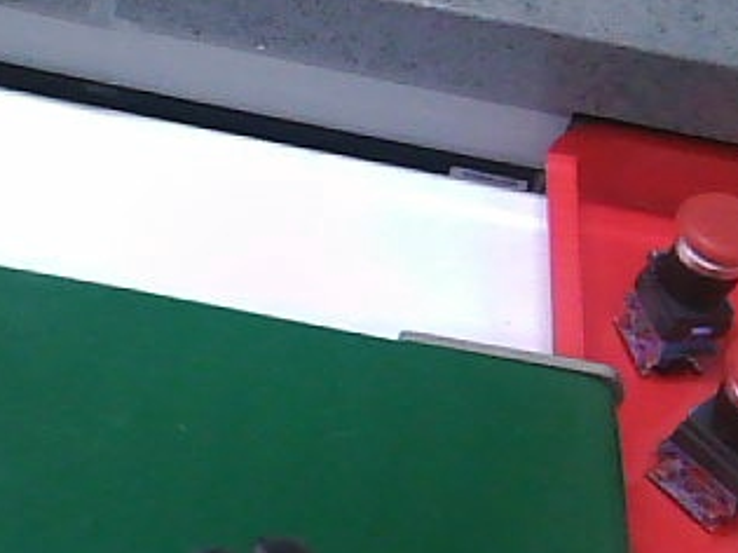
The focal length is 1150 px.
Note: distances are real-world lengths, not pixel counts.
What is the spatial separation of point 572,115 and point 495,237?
6.4 cm

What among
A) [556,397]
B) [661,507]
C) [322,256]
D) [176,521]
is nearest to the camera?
[176,521]

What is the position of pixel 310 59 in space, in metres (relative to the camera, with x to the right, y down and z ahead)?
(-0.026, -0.097, 0.520)

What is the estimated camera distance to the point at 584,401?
0.395 m

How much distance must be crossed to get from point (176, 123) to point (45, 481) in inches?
10.40

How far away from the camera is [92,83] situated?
0.561 m

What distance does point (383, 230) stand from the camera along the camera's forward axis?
53.5 cm

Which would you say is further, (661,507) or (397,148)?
(397,148)

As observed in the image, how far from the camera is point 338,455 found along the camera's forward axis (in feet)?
1.185

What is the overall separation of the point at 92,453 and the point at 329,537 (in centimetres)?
7.6

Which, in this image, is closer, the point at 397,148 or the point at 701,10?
the point at 701,10

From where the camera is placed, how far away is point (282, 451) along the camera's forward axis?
358mm

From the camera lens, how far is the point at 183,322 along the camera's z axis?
385 mm

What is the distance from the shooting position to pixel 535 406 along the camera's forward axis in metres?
0.389

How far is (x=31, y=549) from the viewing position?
0.318m

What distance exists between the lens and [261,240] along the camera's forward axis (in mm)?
515

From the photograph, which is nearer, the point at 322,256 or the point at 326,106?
the point at 322,256

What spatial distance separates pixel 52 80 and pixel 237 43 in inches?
4.13

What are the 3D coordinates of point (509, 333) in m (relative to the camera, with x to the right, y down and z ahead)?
(0.060, 0.025, 0.505)

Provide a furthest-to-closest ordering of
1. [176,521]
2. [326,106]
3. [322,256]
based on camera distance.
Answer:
[326,106]
[322,256]
[176,521]

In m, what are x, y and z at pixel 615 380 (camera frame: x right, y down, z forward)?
(0.083, 0.036, 0.405)

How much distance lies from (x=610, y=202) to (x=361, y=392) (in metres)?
0.233

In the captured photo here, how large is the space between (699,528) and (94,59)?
33.7 cm
